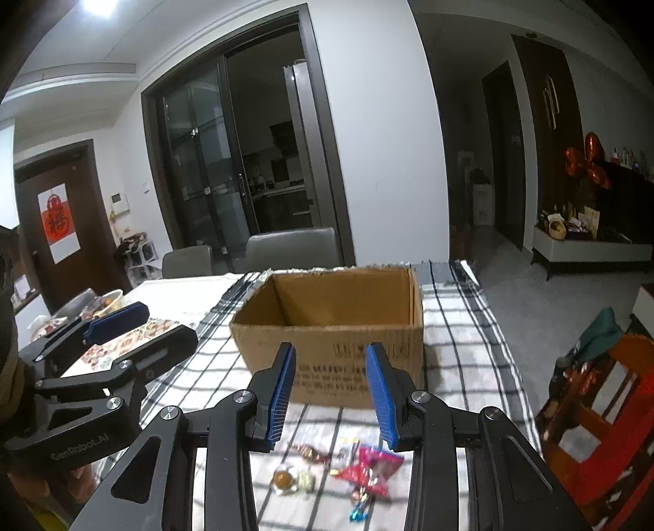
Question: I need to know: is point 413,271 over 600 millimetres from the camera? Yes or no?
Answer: no

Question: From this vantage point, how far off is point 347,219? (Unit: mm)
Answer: 1485 millimetres

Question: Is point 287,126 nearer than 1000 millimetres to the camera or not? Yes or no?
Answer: no

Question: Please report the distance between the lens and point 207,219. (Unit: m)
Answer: 1.834 metres

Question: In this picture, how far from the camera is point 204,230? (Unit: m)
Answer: 1.891 metres

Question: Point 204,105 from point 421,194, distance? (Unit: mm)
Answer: 1670 millimetres

